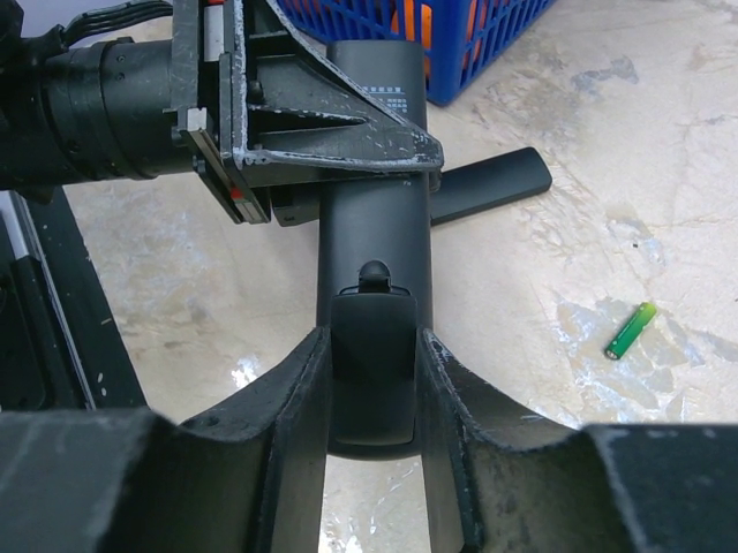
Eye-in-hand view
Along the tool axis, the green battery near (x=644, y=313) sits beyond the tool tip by 8.5 cm.
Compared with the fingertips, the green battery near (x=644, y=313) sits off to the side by 16.9 cm right.
